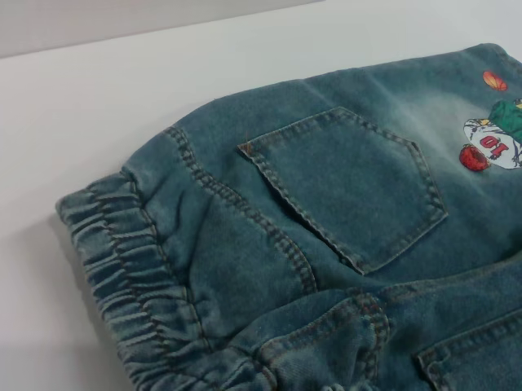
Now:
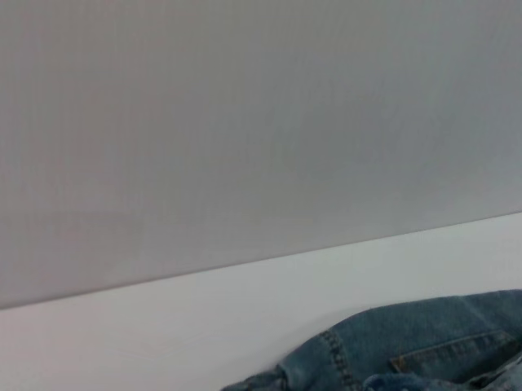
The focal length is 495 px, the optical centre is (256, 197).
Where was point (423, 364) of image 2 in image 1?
[270, 146]
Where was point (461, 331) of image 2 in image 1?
[303, 112]
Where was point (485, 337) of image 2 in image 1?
[326, 115]
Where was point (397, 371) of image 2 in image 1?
[246, 156]
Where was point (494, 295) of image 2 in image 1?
[334, 75]
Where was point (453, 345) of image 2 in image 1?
[296, 126]
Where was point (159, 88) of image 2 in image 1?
out of view
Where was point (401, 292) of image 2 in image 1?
[246, 84]
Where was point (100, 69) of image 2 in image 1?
out of view
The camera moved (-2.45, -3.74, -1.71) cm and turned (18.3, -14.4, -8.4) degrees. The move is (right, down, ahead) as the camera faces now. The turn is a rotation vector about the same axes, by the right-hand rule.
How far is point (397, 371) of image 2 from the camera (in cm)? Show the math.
Same point in image 1: (246, 156)
Lens distortion: small
Corrected for the turn = (246, 156) rotated by (-18.3, 14.4, 8.4) degrees = (369, 326)
Disparity in y = 326 − 371 = -45 px
Pixels from centre = 326 − 197 = 129 px
Depth = (focal length × move down − pixels from centre × move ahead) ÷ disparity = (495 × (-3.74) − 129 × (-1.71)) ÷ (-45) = (-1851.3 − (-220.59)) ÷ (-45) = -1630.71 ÷ (-45) = 36.2 cm
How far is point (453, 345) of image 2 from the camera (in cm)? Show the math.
Same point in image 1: (296, 126)
Lens distortion: small
Corrected for the turn = (296, 126) rotated by (-18.3, 14.4, 8.4) degrees = (427, 303)
Disparity in y = 303 − 345 = -42 px
Pixels from centre = 303 − 197 = 106 px
Depth = (focal length × move down − pixels from centre × move ahead) ÷ disparity = (495 × (-3.74) − 106 × (-1.71)) ÷ (-42) = (-1851.3 − (-181.26)) ÷ (-42) = -1670.04 ÷ (-42) = 39.8 cm
